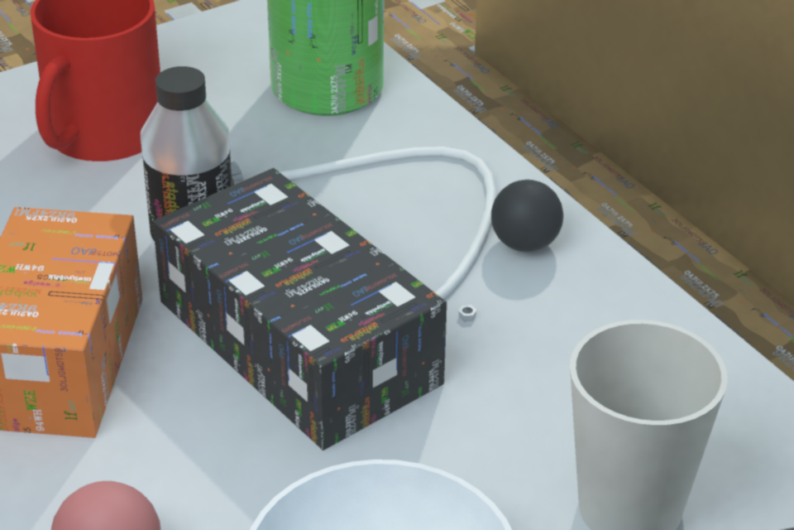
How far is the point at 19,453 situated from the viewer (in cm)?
97.6

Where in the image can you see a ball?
(527, 215)

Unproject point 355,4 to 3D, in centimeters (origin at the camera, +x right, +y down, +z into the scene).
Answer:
(-2.9, -17.9, 119.1)

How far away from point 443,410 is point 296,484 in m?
0.14

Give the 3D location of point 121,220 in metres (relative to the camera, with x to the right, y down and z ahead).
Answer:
(-0.165, -0.027, 1.035)

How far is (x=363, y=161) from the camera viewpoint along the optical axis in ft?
3.92

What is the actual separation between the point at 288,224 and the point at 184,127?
87mm

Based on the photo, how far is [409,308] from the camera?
97.8 cm

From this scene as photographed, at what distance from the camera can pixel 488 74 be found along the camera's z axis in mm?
2574

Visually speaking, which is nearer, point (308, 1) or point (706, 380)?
point (706, 380)

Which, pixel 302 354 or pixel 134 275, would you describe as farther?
pixel 134 275

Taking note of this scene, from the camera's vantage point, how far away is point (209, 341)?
3.426 ft

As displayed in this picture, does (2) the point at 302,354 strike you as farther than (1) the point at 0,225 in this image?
No

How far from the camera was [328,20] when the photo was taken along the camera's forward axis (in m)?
1.19

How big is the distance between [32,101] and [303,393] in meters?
0.41

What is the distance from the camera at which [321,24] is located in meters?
1.19

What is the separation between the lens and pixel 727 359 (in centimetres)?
104.4

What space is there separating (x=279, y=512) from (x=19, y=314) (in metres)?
0.20
